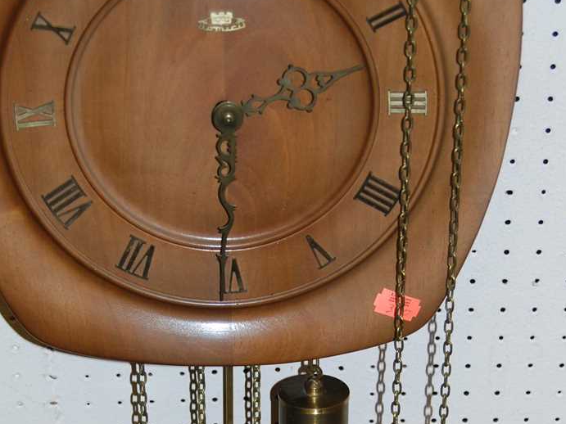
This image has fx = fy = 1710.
Give me the range from the camera to the clock dial. Answer in cm.
Roughly 82 cm
What's the 3D distance the clock face center at column 207, row 68 to the clock dial at column 195, row 53, in cm?
Roughly 1 cm
